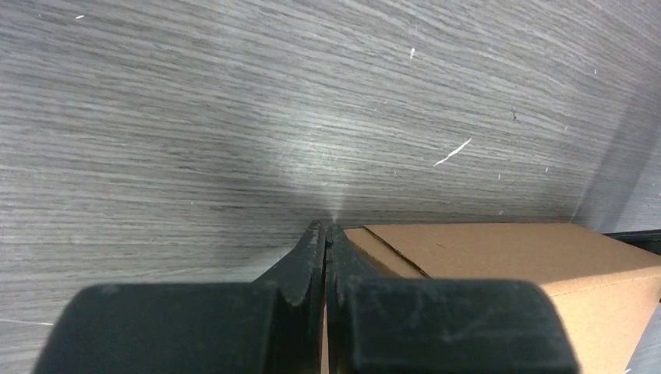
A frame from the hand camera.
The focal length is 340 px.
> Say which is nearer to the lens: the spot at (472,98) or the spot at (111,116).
the spot at (111,116)
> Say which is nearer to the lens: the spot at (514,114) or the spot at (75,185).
the spot at (75,185)
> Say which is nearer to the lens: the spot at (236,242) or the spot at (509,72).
the spot at (236,242)
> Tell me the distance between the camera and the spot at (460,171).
7.0 inches
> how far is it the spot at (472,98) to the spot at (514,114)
1.3 inches
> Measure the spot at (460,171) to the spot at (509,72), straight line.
2.2 inches
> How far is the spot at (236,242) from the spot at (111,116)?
2.5 inches
